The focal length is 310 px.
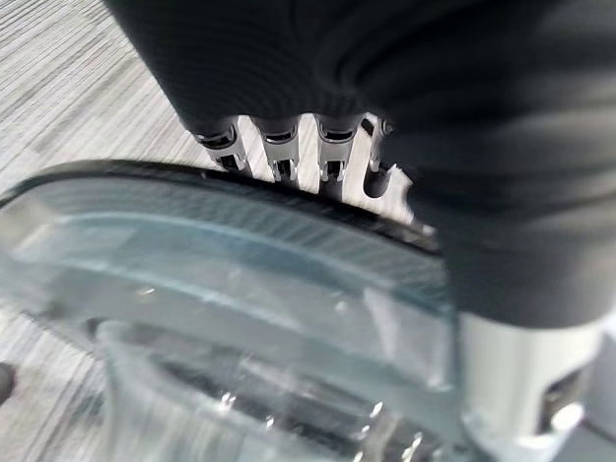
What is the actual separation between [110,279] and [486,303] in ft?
0.588

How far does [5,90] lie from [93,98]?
0.390 feet

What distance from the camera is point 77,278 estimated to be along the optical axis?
0.565 ft

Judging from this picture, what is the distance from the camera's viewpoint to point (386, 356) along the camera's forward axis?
0.146 m

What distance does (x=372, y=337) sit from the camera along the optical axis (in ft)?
0.462

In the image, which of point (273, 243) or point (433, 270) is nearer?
point (433, 270)

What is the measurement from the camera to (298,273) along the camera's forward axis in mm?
119

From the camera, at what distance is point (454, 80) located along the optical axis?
0.166 ft

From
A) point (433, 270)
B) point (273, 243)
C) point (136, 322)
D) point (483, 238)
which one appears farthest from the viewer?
point (136, 322)

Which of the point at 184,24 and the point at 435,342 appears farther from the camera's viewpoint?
the point at 435,342

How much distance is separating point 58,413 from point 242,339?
0.505 meters

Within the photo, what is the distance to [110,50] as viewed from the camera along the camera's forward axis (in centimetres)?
60.6

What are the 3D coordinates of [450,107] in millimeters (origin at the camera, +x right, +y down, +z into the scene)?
(24, -21, 54)

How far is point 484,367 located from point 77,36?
0.776 meters

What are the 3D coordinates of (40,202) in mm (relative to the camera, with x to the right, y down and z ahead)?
(-125, -13, 146)

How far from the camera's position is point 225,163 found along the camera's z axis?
0.162m

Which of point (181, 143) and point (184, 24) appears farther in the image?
point (181, 143)

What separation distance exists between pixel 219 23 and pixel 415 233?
0.237ft

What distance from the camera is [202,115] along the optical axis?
0.099 m

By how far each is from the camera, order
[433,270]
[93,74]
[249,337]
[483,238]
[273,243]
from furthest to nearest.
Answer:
[93,74] → [249,337] → [273,243] → [433,270] → [483,238]

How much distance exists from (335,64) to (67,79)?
0.682 m

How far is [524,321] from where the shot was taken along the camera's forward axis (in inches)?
2.48

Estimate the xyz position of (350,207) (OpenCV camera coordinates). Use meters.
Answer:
(0.015, -0.008, 0.110)
